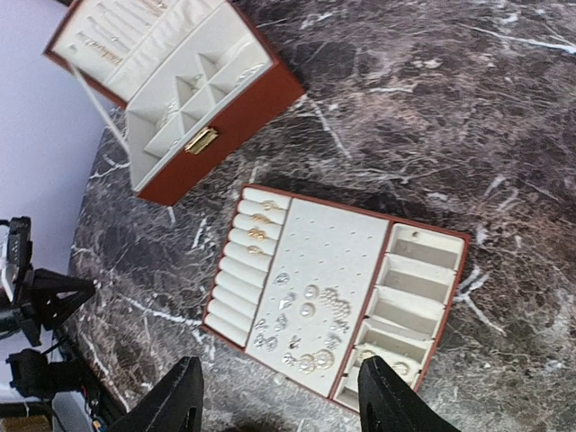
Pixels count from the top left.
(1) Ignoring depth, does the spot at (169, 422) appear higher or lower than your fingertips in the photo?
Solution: Lower
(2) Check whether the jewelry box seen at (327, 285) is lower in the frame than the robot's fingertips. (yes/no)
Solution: No
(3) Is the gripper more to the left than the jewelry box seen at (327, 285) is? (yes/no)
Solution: Yes
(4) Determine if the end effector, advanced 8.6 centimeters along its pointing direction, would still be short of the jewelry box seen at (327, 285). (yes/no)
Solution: Yes
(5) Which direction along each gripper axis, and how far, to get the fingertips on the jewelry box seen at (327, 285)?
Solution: 3.6 centimeters right, then 6.4 centimeters down, then 12.8 centimeters forward
